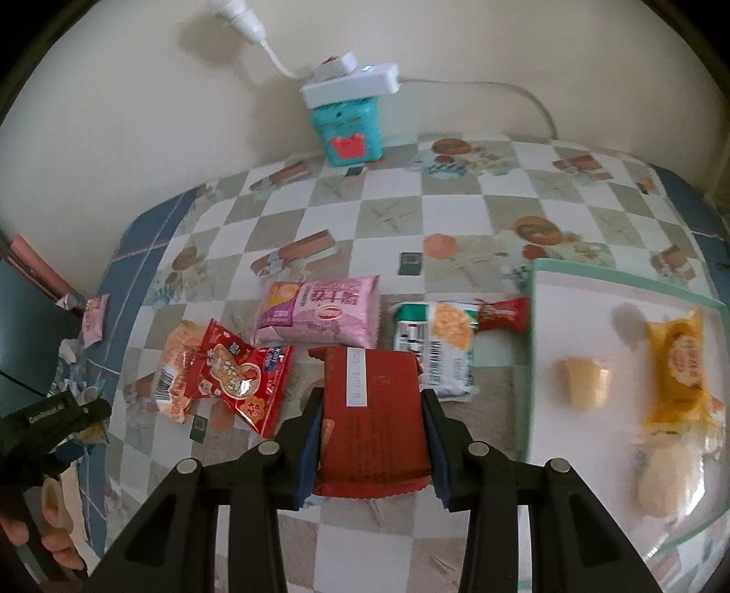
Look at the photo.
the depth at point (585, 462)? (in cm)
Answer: 13.5 cm
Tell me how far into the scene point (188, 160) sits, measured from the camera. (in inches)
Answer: 14.7 in
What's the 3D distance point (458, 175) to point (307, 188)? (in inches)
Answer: 7.4 in
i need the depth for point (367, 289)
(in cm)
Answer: 20.3 cm
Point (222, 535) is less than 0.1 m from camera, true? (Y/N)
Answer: N
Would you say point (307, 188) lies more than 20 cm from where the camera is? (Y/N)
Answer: Y
